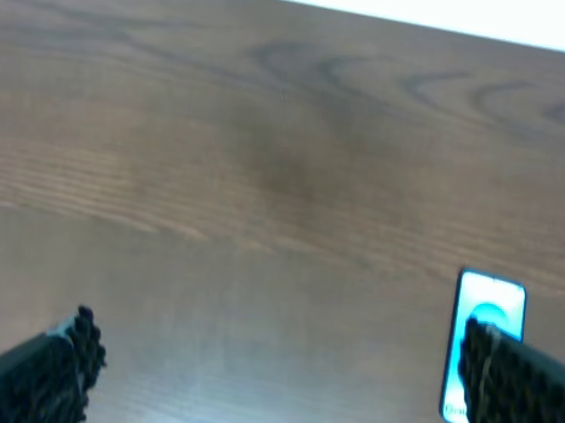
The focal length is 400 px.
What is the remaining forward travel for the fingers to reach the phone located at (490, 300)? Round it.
Around 27 cm forward.
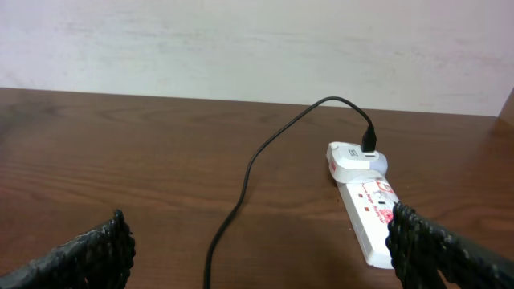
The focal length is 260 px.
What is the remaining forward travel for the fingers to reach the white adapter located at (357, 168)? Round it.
Around 22 cm forward.
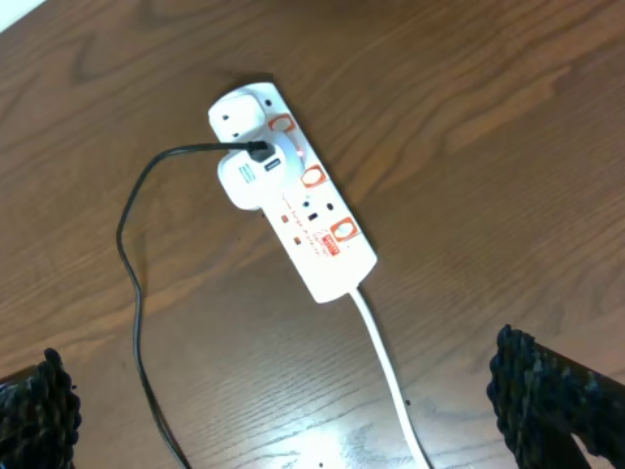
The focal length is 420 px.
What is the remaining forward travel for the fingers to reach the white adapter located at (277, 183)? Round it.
Around 26 cm forward.
